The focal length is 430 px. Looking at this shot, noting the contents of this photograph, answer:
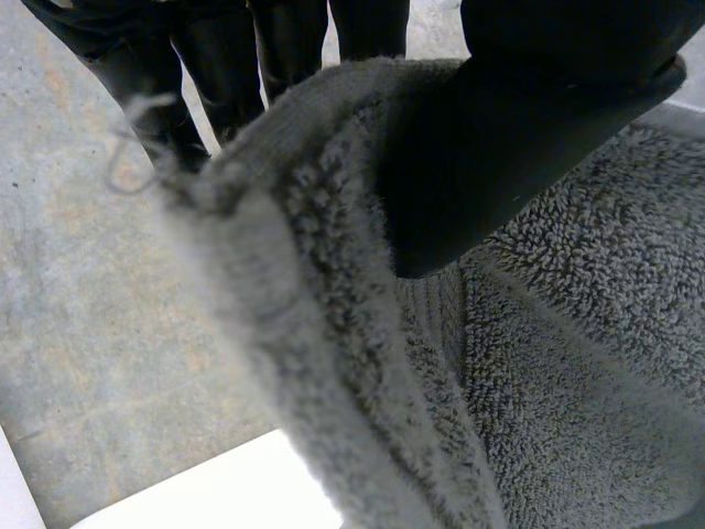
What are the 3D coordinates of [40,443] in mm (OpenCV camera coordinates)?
(-437, 245, 598)

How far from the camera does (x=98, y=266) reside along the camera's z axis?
0.620 meters

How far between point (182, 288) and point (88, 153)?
234 millimetres

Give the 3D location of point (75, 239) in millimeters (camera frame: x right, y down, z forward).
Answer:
(-397, -41, 612)

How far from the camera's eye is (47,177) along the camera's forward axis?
60.5 centimetres

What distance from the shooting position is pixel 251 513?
476mm

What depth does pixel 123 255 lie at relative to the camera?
628 millimetres

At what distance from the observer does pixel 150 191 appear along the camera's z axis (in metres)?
0.639

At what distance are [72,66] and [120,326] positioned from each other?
37.9 centimetres

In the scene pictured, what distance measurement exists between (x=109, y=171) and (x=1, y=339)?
0.275 meters

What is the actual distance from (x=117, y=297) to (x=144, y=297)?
3.7 cm

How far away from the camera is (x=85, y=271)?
615mm

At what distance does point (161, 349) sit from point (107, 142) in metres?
0.313

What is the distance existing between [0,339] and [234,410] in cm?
33.3

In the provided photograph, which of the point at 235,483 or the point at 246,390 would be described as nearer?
the point at 235,483

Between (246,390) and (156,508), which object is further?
(246,390)

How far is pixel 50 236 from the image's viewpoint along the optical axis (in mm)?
605

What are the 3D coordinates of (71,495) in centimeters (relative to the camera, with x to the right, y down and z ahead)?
(-39.9, 32.1, 60.5)

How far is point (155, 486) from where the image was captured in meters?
0.625

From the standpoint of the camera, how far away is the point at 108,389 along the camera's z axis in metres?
0.620
